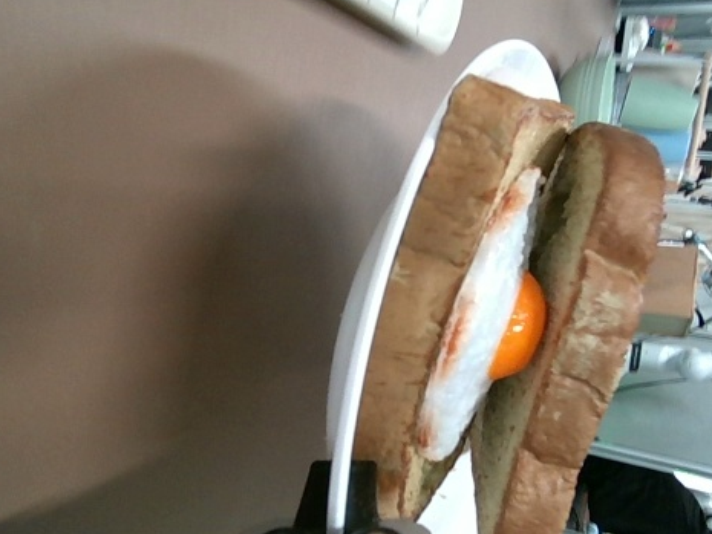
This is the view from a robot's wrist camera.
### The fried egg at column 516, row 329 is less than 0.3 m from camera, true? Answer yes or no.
yes

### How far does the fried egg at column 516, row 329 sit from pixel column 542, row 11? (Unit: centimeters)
50.0 cm

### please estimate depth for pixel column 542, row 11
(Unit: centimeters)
56.2 cm

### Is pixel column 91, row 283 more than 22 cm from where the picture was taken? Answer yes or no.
no

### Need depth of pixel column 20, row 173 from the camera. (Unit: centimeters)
12.8 cm

